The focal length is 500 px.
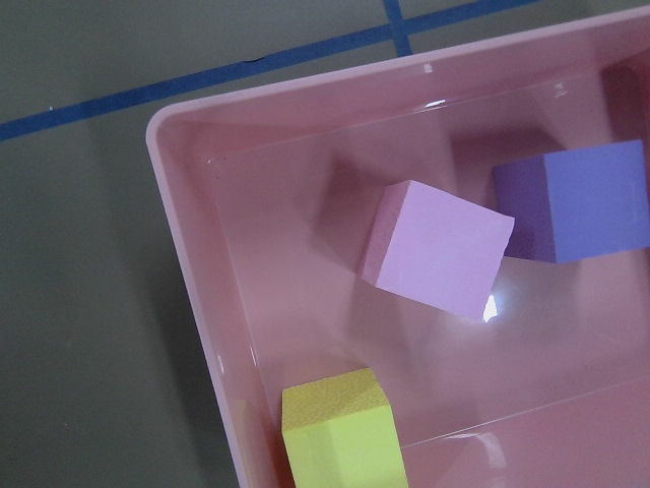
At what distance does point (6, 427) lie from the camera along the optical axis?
0.317 meters

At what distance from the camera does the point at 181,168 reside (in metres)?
0.243

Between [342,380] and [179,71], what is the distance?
0.222 m

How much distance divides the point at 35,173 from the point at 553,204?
0.315m

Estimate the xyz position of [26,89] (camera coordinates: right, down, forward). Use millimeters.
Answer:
(-212, -96, 306)

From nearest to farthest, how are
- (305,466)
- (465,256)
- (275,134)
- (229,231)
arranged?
(305,466) < (465,256) < (275,134) < (229,231)

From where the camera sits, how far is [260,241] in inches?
12.52

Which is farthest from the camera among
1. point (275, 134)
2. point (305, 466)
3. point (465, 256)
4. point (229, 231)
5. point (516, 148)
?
point (516, 148)

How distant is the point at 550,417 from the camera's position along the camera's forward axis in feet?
1.100

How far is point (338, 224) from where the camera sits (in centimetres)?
32.4

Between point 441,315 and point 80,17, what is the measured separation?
29.8 cm

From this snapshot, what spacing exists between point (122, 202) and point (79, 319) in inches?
3.17

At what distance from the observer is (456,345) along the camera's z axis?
338mm

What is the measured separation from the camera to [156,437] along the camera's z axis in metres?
0.327

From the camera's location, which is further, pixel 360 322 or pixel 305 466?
pixel 360 322

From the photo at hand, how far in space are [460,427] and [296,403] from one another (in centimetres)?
12.1

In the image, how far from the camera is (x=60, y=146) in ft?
1.017

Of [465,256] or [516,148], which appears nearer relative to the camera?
[465,256]

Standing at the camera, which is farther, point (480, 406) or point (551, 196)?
point (480, 406)

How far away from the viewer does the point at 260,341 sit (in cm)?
32.1

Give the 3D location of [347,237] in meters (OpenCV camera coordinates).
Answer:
(-0.013, -0.004, 0.324)

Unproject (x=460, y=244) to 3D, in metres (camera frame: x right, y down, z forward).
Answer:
(0.050, 0.000, 0.270)

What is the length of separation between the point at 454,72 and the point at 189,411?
0.876 ft
